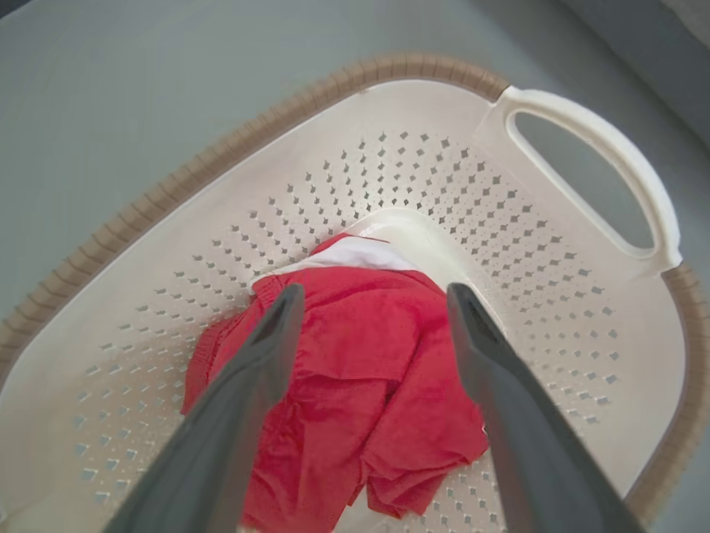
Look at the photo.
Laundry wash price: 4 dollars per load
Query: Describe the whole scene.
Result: The camera looks down into a pale basket with a tan rim and a white handle. Crumpled red fabric with a white part lies inside it, and two dark gripper fingers reach in from the bottom of the view. The area around the basket is grey.
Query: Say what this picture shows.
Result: It shows a robot gripper above crumpled red fabric in a pale basket with small holes.
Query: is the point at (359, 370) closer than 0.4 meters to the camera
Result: Yes.
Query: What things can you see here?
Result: A basket with holes and a handle, some red and white fabric, two gripper fingers and a grey surface.
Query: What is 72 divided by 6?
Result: 12
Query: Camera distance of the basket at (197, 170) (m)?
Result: 0.157 meters.
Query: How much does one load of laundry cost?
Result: 4 dollars
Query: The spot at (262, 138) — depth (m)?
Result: 0.166 meters.
